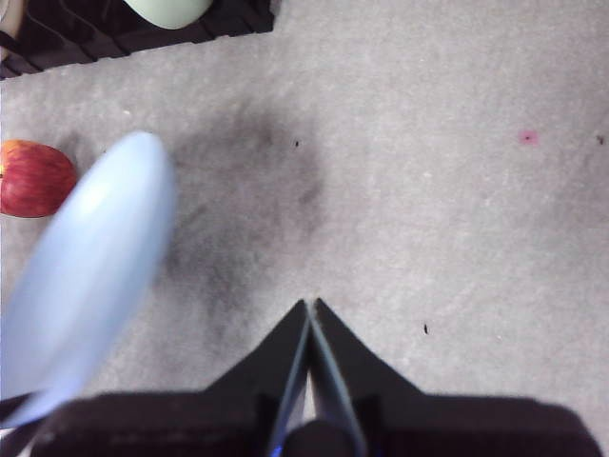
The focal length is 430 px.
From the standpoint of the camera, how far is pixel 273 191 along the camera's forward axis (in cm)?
33.7

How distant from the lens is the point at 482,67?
27.9 cm

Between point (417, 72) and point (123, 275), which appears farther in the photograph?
point (417, 72)

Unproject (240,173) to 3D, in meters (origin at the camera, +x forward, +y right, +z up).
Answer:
(0.353, -0.059, 0.044)

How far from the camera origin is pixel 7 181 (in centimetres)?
38.6

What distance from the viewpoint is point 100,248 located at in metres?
0.295

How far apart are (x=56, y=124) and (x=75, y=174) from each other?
0.239 feet

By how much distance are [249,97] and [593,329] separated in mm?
292

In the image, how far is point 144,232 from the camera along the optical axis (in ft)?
0.914

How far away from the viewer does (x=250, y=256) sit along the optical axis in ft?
1.109

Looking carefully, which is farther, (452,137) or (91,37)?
(91,37)

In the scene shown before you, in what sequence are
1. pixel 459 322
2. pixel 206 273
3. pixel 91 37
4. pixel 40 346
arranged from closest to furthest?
pixel 459 322 → pixel 40 346 → pixel 206 273 → pixel 91 37

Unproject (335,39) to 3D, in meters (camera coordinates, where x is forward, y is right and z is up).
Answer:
(0.331, 0.018, 0.144)

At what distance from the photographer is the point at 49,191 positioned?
1.325 feet

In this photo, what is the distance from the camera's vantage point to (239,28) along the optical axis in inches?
14.21

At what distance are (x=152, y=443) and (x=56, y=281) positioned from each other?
304mm

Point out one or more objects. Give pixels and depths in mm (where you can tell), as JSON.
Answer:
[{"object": "rack", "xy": [96, 32], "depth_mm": 410}, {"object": "pale green plate", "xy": [172, 10]}]

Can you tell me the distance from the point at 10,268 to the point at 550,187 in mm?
524
